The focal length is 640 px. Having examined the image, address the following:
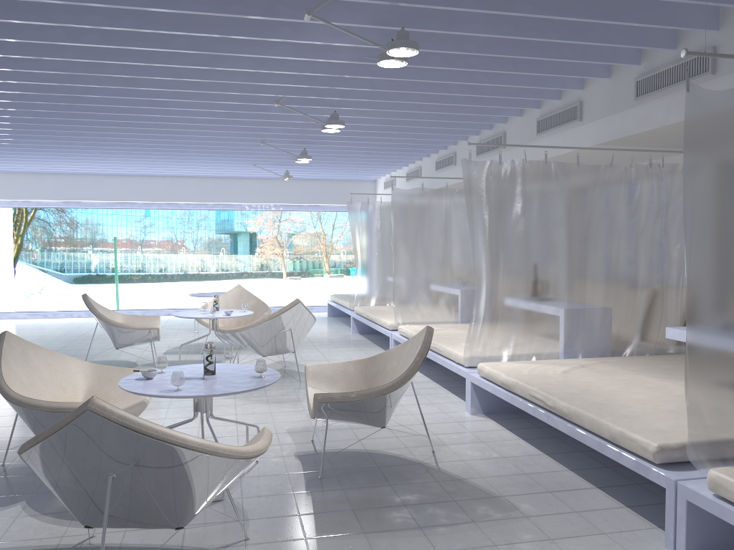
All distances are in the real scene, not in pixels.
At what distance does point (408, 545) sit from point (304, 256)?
10990 mm

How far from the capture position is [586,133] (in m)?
4.95

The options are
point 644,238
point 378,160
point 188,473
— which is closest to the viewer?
point 188,473

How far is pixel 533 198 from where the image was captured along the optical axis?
470 centimetres

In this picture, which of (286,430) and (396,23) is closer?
(396,23)

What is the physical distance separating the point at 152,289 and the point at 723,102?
11787 millimetres

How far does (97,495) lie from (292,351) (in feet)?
12.8

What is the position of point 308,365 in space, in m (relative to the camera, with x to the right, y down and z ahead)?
(-0.37, 0.58, 4.06)

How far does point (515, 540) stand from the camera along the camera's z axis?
2.65 metres

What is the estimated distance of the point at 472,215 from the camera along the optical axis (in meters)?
4.67

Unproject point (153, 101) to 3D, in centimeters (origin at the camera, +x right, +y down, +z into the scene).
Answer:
(-189, -153, 561)

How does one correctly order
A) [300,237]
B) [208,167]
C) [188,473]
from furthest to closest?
[300,237] → [208,167] → [188,473]

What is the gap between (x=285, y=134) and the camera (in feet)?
23.8

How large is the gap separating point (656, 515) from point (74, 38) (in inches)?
162

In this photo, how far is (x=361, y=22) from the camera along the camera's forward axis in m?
3.52

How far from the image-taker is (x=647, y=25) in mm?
3531

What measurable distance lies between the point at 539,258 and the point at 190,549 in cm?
321

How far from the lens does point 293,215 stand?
1330 cm

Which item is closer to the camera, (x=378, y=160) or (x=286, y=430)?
(x=286, y=430)

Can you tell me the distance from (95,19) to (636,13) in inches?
118

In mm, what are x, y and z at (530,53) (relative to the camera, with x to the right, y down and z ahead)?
(1063, -1440, 4125)

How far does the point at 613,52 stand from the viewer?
4.25 meters

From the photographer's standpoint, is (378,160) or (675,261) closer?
(675,261)
